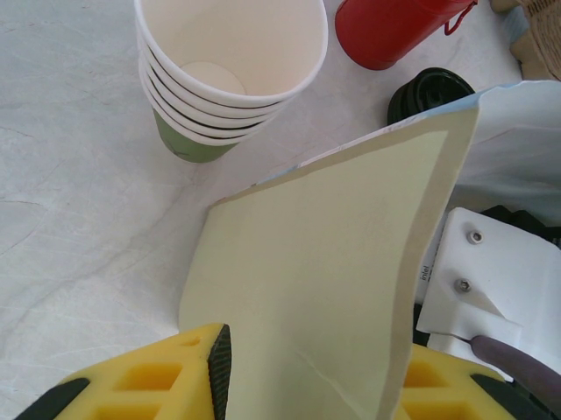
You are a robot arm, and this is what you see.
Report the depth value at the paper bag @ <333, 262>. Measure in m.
0.085 m.
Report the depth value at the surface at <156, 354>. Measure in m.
0.071 m.
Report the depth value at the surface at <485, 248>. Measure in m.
0.130 m.
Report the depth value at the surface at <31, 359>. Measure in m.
0.253 m.
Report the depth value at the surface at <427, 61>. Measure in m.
0.419 m.
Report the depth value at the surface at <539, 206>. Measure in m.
0.143 m.
